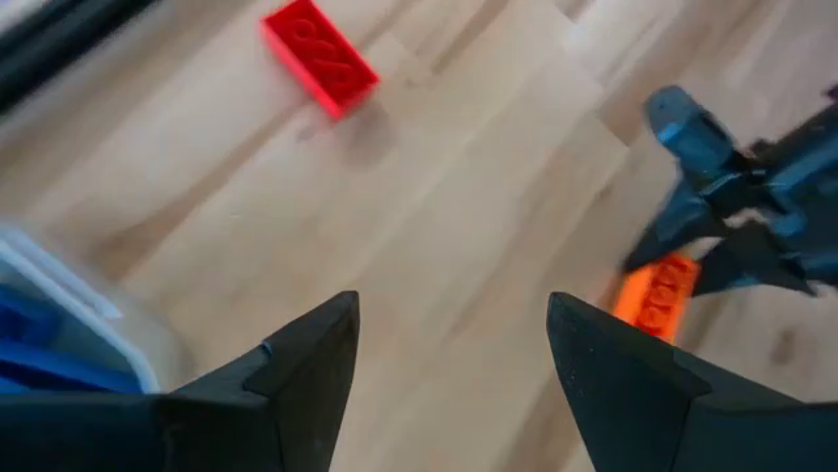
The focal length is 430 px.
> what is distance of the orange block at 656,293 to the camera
Approximately 28.0cm.
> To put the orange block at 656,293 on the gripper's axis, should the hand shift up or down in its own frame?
Down.
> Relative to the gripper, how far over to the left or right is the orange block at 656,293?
Right by 14.5cm.
